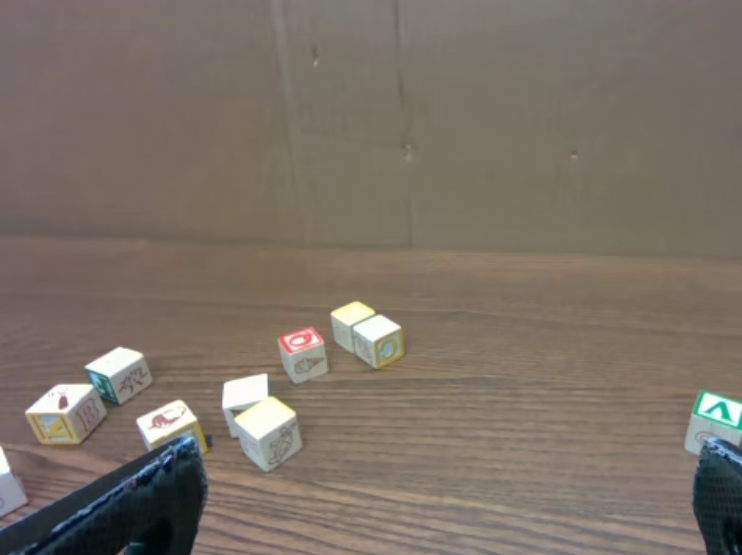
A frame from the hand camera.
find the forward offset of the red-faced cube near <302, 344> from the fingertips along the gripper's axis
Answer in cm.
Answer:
27.6 cm
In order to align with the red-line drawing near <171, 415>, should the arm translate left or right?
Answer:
left
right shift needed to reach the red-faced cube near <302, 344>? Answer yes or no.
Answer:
no
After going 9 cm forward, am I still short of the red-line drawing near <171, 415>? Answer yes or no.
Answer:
yes
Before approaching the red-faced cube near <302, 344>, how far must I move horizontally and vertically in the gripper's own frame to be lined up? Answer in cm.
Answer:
11.7 cm to the left and 14.6 cm down
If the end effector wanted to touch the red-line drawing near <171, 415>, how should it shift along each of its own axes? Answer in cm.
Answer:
18.6 cm to the left, 15.3 cm down and 19.8 cm forward
